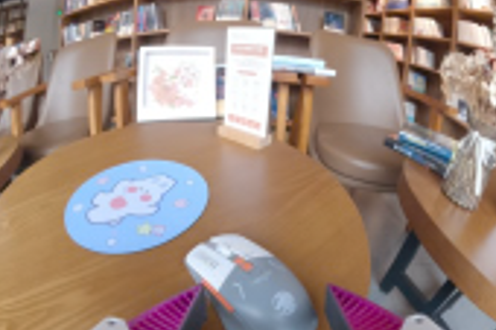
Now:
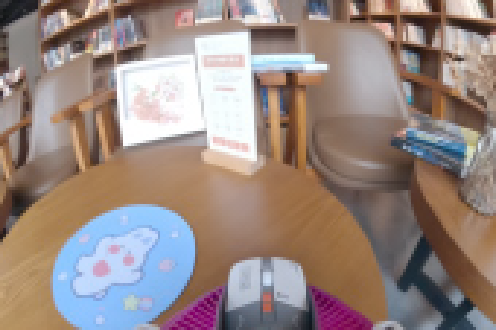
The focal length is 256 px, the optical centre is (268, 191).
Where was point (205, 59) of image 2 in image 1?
[233, 47]
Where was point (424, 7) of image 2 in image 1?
[436, 31]
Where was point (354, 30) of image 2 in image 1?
[364, 45]
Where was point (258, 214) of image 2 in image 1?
[263, 177]
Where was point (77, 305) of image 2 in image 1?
[90, 230]
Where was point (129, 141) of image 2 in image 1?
[143, 117]
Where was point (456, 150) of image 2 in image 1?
[443, 155]
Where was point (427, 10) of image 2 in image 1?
[439, 35]
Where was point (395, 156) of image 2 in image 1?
[387, 158]
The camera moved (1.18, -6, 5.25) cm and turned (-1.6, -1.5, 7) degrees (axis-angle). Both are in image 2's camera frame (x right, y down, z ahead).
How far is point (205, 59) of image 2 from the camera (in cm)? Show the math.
Same point in image 1: (233, 47)
Lens distortion: too large to triangulate
Estimated depth ≈ 34.9 cm
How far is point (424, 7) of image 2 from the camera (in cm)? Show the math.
Same point in image 1: (436, 31)
Lens distortion: too large to triangulate
Estimated depth ≈ 162.4 cm
